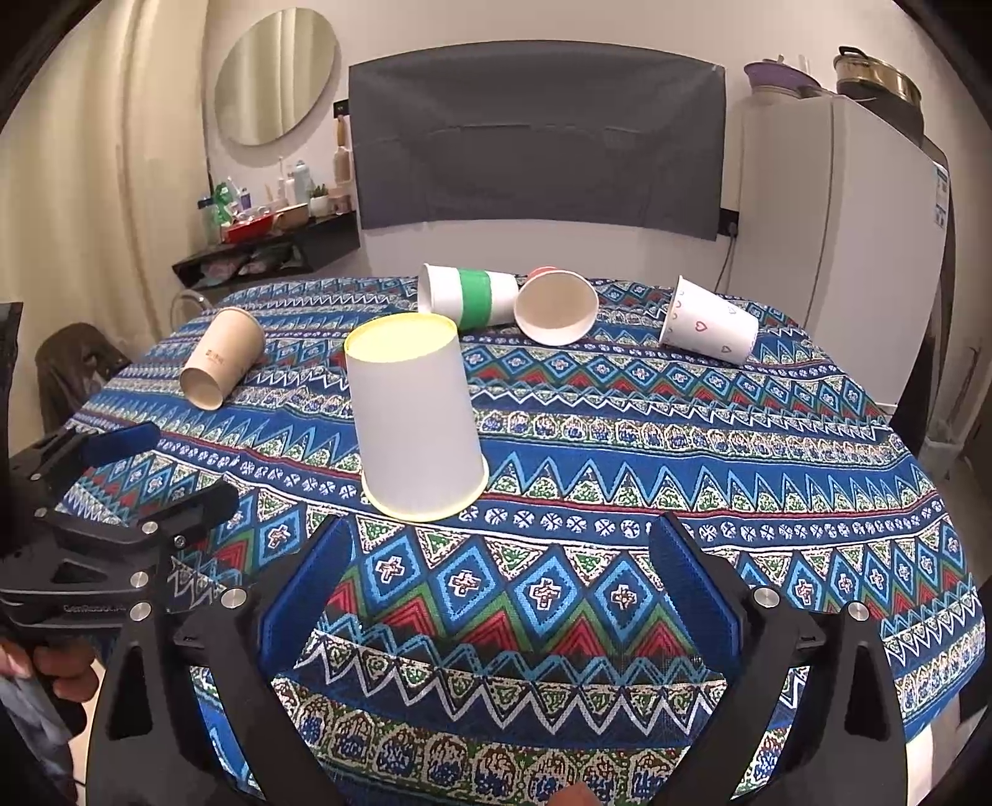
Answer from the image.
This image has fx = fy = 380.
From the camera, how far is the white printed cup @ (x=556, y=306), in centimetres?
34.8 centimetres from the camera.
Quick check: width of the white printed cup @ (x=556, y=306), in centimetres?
About 7.5 centimetres, judging by the image.
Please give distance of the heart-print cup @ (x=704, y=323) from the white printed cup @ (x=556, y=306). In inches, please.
Around 5.6 inches, point to point.
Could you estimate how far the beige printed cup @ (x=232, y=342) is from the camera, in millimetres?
286 millimetres.
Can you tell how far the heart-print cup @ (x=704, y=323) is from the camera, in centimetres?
The depth is 30.6 centimetres.
